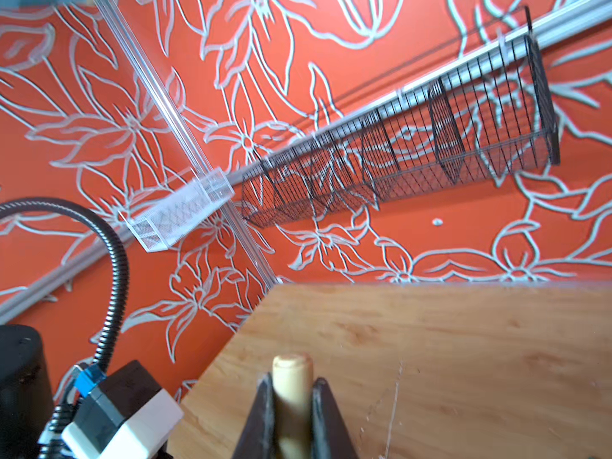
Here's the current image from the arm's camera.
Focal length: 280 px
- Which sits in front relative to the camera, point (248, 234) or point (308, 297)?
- point (308, 297)
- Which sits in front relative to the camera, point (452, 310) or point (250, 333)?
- point (452, 310)
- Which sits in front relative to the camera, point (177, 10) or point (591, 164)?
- point (591, 164)
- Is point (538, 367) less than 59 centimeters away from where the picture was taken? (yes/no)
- yes
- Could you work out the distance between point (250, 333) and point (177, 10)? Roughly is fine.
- approximately 81 centimeters
